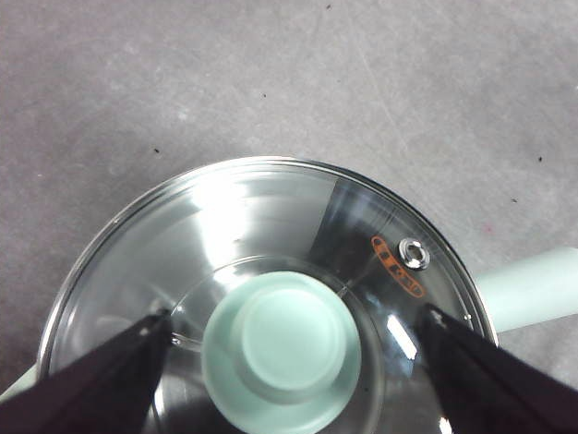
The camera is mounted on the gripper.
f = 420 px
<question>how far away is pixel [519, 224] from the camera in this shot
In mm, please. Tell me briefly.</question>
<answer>338 mm from the camera.</answer>
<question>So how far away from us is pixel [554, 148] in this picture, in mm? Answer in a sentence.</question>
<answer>It's roughly 370 mm from the lens.</answer>
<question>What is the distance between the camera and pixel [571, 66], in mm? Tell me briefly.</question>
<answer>410 mm or so.</answer>
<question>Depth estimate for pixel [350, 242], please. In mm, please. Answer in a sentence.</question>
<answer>I'd say 173 mm.</answer>
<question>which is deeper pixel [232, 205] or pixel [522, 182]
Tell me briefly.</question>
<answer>Pixel [522, 182], by depth.</answer>
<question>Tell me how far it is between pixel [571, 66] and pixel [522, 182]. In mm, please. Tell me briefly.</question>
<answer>155 mm</answer>
